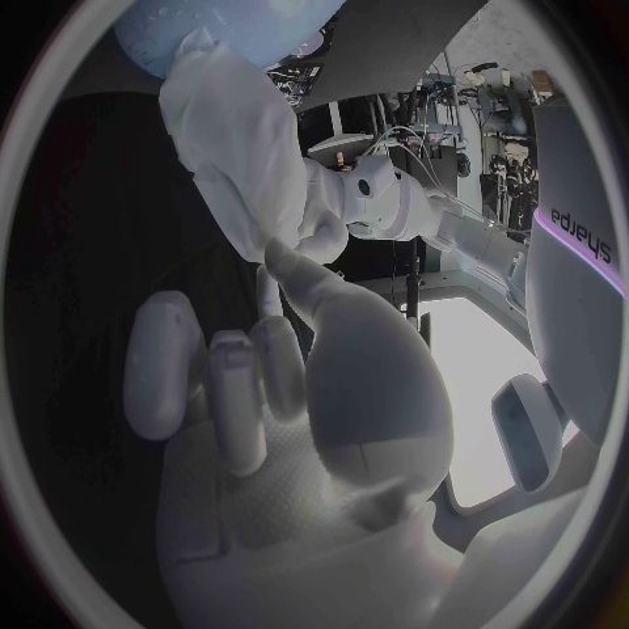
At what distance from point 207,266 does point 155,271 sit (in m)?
0.25

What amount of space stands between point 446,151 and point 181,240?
1.73m

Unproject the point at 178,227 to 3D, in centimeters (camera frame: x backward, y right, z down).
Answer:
(-49.4, -46.2, -24.6)

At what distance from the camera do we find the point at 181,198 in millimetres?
492

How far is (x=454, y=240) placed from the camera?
36.7 cm

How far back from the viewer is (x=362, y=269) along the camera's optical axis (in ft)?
9.56

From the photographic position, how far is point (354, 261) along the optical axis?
2873 millimetres

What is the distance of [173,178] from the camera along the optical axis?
446 mm

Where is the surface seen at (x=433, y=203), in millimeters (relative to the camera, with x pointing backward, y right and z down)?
(-349, 313, -223)

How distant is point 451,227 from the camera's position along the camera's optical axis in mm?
358

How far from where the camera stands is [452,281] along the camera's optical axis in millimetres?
2396

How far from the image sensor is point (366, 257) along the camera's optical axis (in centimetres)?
281.5

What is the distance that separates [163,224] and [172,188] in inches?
4.82

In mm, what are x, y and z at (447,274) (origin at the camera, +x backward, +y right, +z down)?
(-2533, 2442, -559)

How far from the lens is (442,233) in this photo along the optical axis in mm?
378
